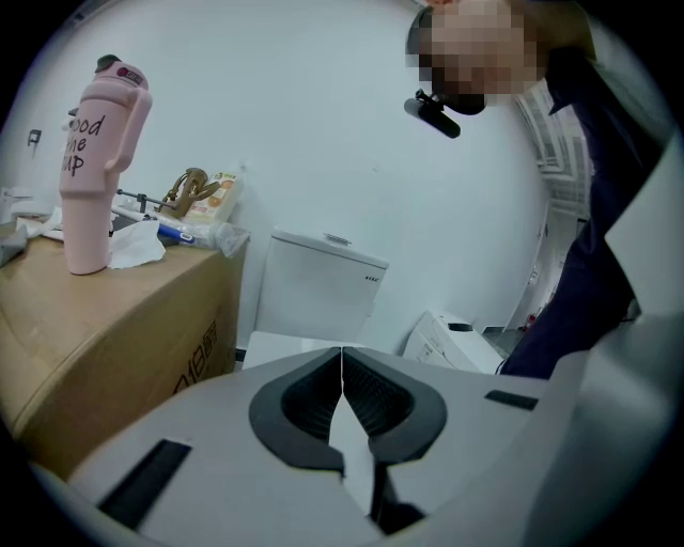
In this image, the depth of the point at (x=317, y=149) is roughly 515 mm.
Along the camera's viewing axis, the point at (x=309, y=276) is 433 mm out.
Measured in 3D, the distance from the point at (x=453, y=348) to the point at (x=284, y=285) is 774 mm.
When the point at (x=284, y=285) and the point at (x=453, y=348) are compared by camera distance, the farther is the point at (x=453, y=348).
